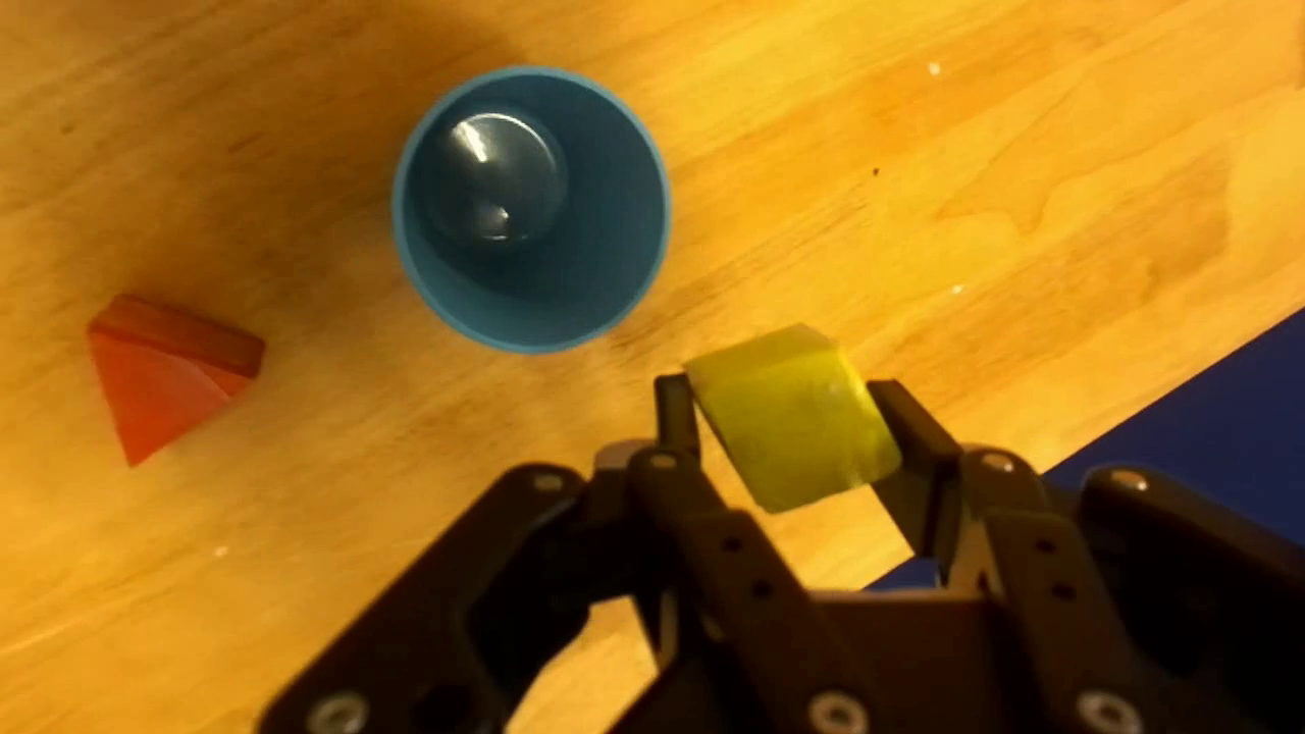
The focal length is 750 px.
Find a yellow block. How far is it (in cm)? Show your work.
Pixel: (800, 422)
Endpoints: (763, 336), (826, 497)
Size in the image = √((826 - 763)² + (497 - 336)²) = 173 px
True size ≈ 3.8 cm
Distance = focal length · true size / size in the image = 750 · 3.8 / 173 = 16.5 cm
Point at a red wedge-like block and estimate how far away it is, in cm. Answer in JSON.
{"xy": [169, 377], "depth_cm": 22.5}
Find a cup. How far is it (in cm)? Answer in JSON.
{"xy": [618, 214], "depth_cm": 23.8}
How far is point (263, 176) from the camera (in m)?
0.24
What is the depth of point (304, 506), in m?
0.28
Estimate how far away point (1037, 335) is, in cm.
37.8
